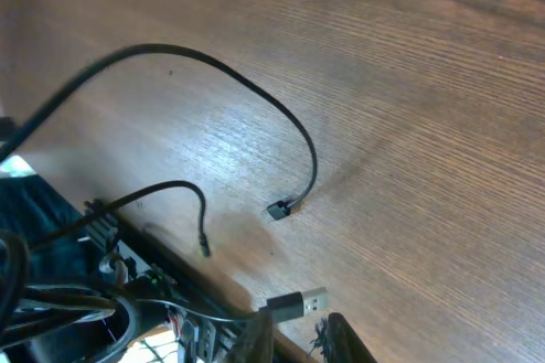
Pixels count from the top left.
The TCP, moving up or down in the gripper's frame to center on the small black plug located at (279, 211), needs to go 0.07 m down.
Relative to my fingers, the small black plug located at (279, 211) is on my left.
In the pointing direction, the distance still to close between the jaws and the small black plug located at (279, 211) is 0.21 m.
